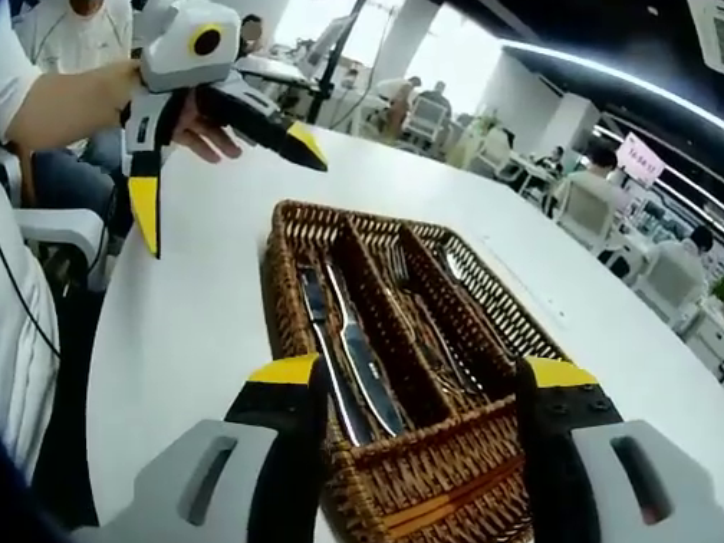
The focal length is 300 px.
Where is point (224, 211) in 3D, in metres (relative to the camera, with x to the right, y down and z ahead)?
(-0.170, -0.066, 0.340)

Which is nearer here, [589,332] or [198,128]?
[198,128]

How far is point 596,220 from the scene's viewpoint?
1.573 m

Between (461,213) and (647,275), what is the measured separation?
1865mm

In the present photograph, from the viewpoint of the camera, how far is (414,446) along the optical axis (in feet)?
0.554

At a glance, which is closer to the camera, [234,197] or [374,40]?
[234,197]

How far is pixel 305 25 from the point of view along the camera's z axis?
2782mm

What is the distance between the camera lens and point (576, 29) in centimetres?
214.7

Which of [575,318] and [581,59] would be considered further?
[581,59]

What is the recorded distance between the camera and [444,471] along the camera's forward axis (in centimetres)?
17.9

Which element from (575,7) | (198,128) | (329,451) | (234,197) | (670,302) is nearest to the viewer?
(329,451)

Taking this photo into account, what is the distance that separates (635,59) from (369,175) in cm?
403.0

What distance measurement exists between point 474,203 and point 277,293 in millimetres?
657

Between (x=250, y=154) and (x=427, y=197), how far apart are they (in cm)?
38.3

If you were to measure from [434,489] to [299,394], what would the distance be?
0.146 meters

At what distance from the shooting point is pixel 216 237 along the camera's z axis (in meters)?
0.302

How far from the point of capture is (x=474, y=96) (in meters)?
4.262

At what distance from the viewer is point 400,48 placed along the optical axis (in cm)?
353.7

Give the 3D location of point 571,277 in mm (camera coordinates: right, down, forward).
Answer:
(474, 29, 583)

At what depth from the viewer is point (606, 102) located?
3.342 metres

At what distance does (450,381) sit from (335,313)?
11.9 cm

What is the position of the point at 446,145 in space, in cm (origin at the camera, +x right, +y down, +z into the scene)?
(120.7, -184.8, 408.3)

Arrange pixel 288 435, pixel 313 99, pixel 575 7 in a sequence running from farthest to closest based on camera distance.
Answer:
pixel 575 7 > pixel 313 99 > pixel 288 435
